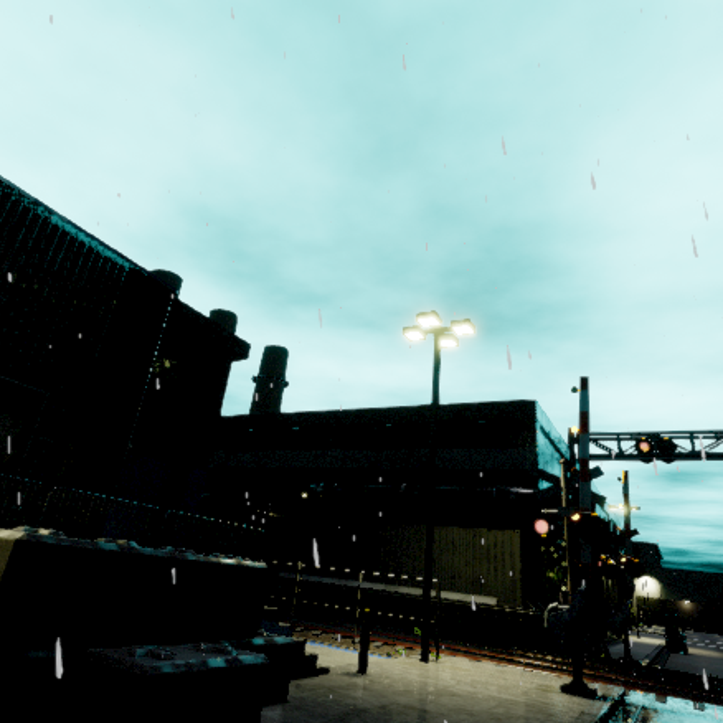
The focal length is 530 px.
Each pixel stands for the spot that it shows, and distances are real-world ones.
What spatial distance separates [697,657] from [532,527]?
29565mm

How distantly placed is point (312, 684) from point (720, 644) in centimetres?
6895

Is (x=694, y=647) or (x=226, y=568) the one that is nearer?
(x=226, y=568)

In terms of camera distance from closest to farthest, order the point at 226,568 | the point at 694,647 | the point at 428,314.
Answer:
the point at 226,568 → the point at 428,314 → the point at 694,647

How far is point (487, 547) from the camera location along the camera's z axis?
21561 mm

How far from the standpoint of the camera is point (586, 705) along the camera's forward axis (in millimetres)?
11419

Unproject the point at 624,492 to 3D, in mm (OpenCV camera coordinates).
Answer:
(11878, 5800, 24638)

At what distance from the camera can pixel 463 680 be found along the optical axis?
12569mm

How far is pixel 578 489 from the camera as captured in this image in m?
14.3

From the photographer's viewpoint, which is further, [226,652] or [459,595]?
[459,595]

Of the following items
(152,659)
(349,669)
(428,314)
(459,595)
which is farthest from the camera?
(459,595)

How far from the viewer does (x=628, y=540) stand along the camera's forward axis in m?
23.9

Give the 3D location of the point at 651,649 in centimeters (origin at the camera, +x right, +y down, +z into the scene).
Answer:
(1670, 1643, 3232)

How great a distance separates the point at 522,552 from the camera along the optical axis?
21.3m

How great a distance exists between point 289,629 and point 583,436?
8.99m

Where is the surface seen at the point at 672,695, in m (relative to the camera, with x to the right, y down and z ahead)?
(7.77, 8.26, 14.10)

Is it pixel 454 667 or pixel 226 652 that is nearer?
pixel 226 652

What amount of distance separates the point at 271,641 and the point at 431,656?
9.64 meters

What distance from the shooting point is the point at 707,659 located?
112ft

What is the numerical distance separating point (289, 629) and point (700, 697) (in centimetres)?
1080

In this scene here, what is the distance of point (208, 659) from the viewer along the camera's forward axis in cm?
596

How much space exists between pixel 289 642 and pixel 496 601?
46.4ft

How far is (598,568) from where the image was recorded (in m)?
23.9
